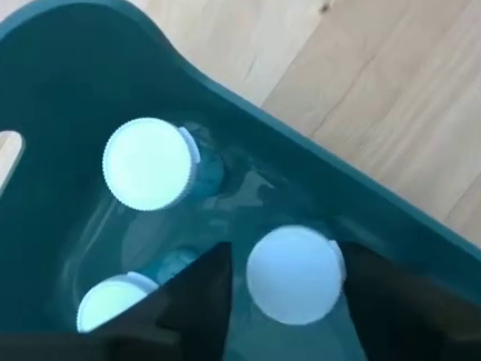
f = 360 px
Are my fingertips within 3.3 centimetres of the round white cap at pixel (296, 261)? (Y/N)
Y.
